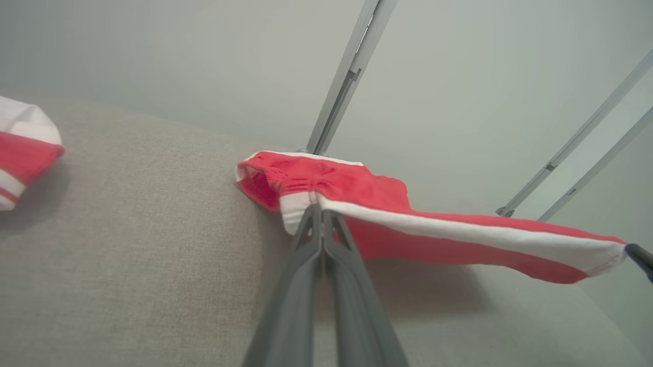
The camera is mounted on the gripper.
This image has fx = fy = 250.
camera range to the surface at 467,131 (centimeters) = 84.6
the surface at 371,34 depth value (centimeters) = 61.0
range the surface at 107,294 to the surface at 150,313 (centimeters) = 2.8
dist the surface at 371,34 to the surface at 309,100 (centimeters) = 21.8
